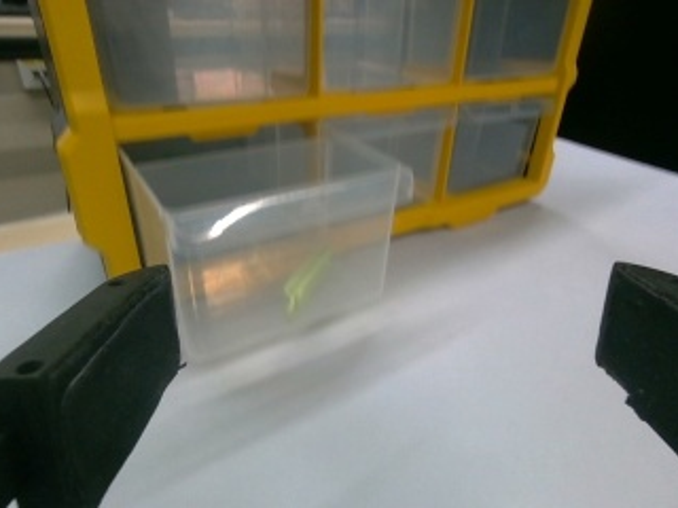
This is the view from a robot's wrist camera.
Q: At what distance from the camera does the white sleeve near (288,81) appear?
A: Not found.
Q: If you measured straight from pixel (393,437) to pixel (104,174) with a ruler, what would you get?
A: 0.189 meters.
